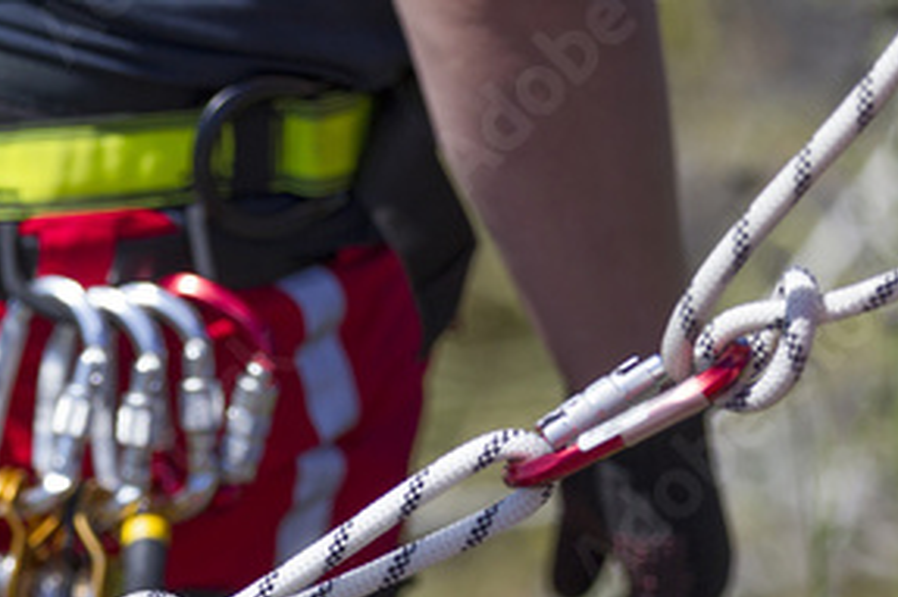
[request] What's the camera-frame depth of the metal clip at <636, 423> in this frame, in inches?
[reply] Depth: 51.7 inches.
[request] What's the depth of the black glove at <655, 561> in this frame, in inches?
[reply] Depth: 63.4 inches.
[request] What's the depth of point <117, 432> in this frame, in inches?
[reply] Depth: 61.3 inches.
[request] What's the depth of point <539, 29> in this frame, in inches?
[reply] Depth: 57.8 inches.
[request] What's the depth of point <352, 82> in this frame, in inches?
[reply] Depth: 62.3 inches.
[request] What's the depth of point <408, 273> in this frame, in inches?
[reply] Depth: 63.8 inches.
